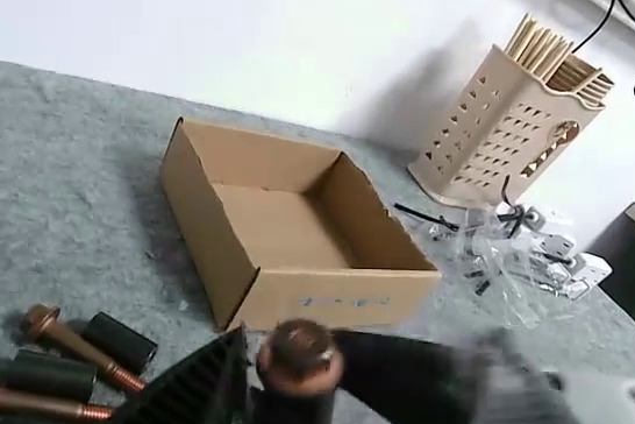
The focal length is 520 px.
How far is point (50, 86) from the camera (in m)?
0.41
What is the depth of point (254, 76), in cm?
51.0
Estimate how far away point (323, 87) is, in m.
0.55
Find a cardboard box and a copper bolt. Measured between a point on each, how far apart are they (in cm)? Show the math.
Cardboard box: pixel (291, 235), depth ≈ 40.2 cm
Copper bolt: pixel (42, 320), depth ≈ 23.8 cm
Offset across the image ≈ 12.5 cm
Depth offset = 40.2 - 23.8 = 16.4 cm
Total distance = √(offset across the image² + depth offset²) = √(12.5² + 16.4²) = 20.6 cm
